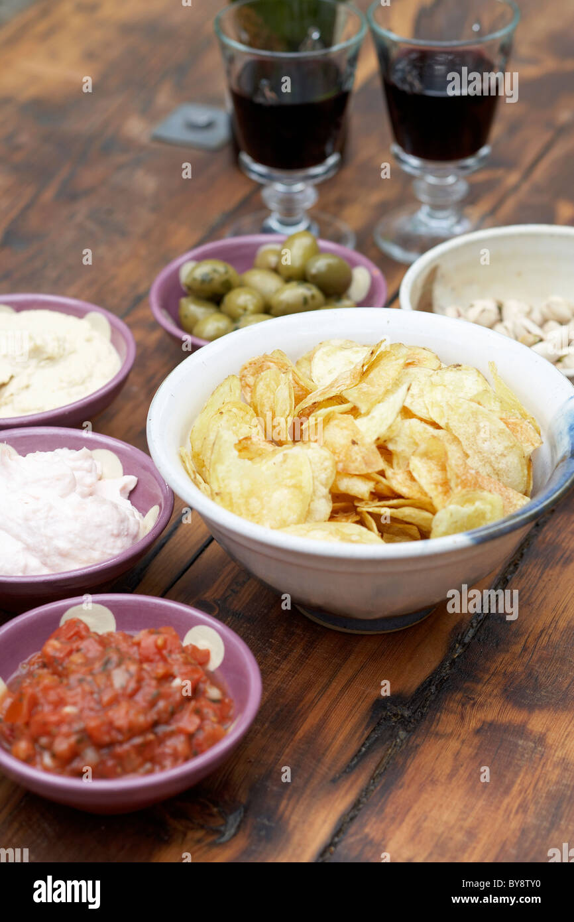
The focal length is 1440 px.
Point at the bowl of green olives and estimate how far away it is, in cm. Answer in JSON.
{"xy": [260, 284], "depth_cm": 77.8}
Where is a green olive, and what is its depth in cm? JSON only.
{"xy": [211, 278], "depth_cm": 77.2}
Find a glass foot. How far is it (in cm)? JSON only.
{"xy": [304, 223], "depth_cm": 88.0}
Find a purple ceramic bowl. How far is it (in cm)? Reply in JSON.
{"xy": [241, 263], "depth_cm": 81.9}
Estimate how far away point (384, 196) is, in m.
0.912
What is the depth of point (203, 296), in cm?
77.8
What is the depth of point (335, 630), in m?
0.639
